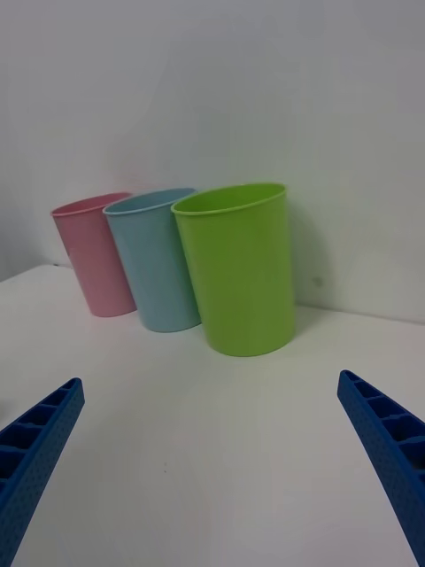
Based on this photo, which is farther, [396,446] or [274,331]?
[274,331]

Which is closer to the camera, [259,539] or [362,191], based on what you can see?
[259,539]

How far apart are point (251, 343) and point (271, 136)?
12.12 inches

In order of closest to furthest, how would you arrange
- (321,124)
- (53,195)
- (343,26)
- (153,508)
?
(153,508) < (343,26) < (321,124) < (53,195)

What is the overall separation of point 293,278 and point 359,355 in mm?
185

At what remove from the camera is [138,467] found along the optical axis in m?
0.38

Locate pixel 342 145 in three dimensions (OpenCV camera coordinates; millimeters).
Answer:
(180, -190, 466)

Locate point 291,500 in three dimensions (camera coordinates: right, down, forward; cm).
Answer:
(7.5, 19.4, 31.2)

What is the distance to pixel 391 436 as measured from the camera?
11.0cm

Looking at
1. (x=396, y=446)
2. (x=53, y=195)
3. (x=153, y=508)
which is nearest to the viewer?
(x=396, y=446)

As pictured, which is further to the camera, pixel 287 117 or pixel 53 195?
pixel 53 195

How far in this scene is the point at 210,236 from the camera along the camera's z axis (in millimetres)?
443

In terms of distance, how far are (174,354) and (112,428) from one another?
0.15m

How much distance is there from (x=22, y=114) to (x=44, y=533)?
2.986ft

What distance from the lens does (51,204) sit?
94.9 centimetres

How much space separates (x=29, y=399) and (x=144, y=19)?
2.036 feet

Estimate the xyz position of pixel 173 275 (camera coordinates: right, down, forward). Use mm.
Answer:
(-59, -17, 573)

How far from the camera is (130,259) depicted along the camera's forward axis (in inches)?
22.42

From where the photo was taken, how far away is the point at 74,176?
83.7 centimetres

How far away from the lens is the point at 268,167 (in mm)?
543

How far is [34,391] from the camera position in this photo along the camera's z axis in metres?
0.53

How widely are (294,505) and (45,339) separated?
55.0 centimetres

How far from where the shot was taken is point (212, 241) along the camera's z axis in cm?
44.5
